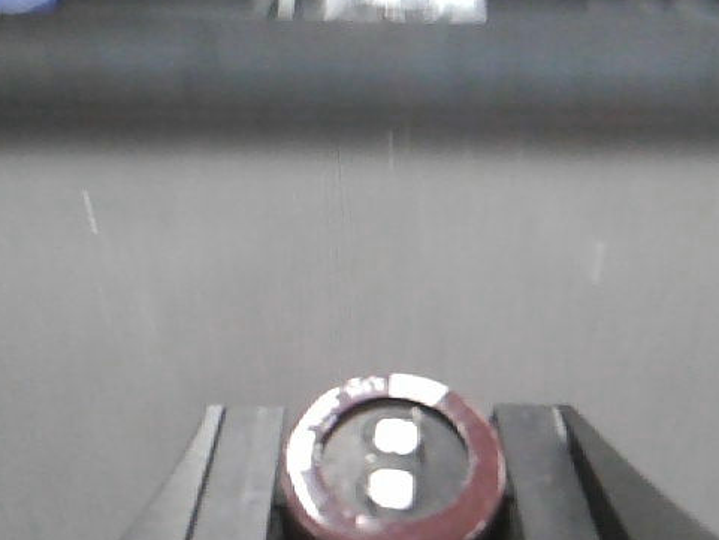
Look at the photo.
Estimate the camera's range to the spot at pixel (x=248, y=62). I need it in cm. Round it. 53 centimetres.
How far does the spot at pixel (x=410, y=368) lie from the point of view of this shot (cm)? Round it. 35 centimetres.
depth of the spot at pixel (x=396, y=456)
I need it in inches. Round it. 4 inches.
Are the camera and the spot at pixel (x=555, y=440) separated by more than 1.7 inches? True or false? True.
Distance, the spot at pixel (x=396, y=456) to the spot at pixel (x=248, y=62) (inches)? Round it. 19 inches.
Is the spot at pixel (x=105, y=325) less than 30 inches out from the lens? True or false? True.
